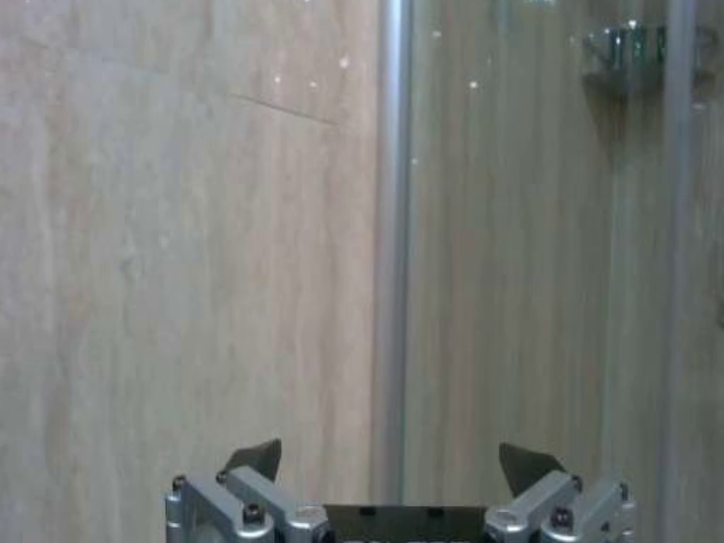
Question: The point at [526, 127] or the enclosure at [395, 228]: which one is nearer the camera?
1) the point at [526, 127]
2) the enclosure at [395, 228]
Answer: 1

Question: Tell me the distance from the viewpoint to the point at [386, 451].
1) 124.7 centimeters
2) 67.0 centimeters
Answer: 2

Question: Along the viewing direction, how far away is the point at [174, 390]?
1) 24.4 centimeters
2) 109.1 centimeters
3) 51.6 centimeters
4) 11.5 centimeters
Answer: 3

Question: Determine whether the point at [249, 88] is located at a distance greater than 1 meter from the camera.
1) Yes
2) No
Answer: 2

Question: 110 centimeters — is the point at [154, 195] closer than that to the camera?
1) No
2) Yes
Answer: 2

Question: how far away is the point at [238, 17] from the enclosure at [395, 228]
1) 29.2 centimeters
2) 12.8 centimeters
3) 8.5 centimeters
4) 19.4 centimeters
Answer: 1

